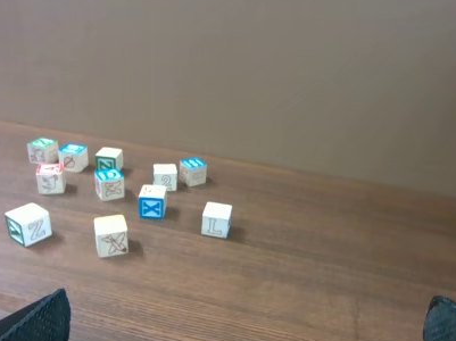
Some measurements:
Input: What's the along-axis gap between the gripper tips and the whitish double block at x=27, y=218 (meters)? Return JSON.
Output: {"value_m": 0.247}
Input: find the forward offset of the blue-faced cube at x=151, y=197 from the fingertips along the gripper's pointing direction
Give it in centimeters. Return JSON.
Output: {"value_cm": 31.9}
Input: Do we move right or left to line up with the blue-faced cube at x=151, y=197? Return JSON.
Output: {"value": "left"}
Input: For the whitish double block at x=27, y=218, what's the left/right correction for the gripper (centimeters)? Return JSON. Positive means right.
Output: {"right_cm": -22.5}
